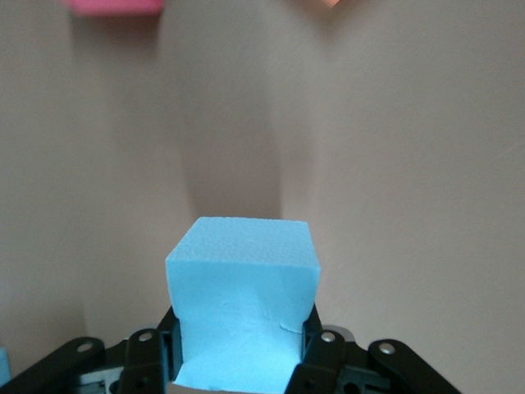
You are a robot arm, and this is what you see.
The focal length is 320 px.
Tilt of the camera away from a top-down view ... 8°
